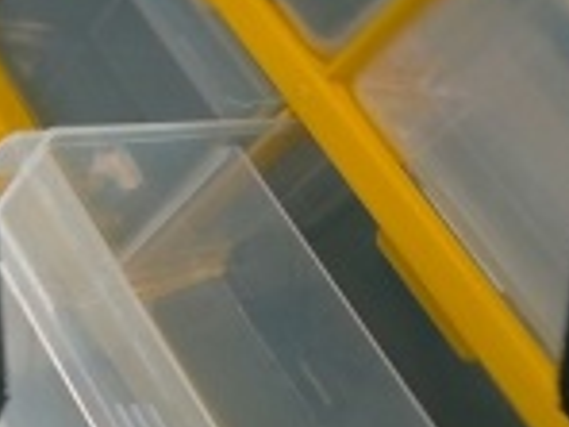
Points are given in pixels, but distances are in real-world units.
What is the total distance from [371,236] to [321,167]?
23 mm

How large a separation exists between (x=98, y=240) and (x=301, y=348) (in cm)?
10.5

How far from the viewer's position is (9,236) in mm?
143

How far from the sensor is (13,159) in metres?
0.147

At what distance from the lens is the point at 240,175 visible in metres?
0.208

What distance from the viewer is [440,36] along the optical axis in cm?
21.3

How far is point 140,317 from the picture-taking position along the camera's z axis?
140 millimetres

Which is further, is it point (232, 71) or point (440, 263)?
point (232, 71)

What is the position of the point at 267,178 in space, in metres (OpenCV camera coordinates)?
(-0.005, -0.010, 0.236)

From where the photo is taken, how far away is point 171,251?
8.93 inches

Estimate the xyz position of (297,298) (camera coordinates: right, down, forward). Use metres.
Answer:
(0.003, 0.024, 0.235)

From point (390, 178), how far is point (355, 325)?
0.042 metres

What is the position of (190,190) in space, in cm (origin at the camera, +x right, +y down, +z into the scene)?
(-2.5, -0.6, 21.5)

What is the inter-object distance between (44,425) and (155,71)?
0.364 feet

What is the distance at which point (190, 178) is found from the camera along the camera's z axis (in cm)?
21.3

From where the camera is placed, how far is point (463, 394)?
0.715 feet

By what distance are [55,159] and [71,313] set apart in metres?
0.034

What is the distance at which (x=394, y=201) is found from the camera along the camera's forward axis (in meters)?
0.214

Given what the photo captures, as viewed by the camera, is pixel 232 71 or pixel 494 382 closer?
pixel 494 382

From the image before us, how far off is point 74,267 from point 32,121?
156 millimetres

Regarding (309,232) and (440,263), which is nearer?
(440,263)
